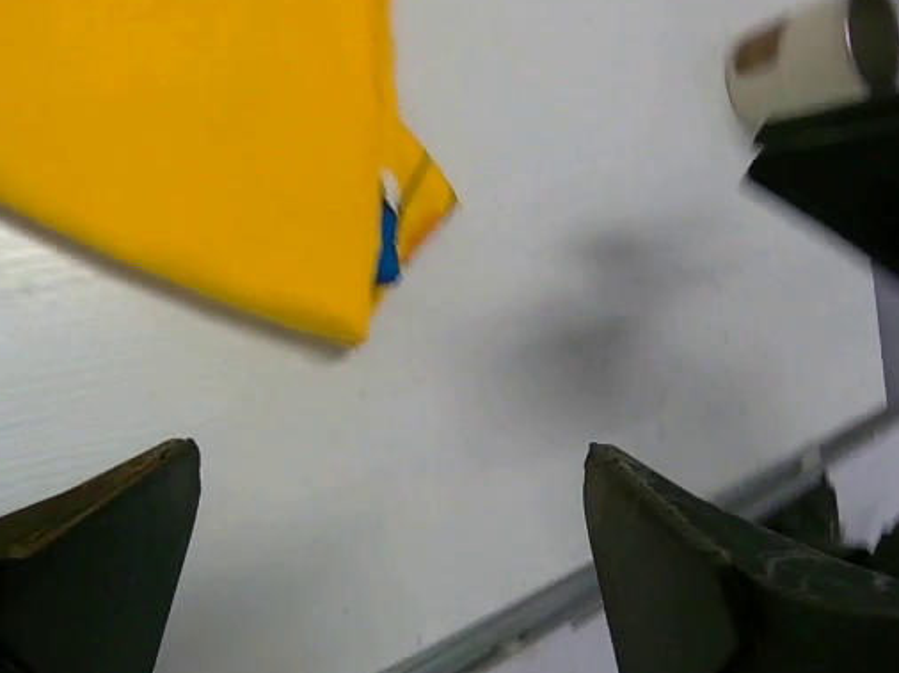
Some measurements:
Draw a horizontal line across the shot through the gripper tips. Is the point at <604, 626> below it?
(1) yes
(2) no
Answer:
1
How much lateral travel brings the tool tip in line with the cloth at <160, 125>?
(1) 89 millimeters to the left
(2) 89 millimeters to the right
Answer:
1
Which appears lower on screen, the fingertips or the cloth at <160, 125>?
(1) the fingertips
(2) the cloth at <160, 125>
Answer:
1
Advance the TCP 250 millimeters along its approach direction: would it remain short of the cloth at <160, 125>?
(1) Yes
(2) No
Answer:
2
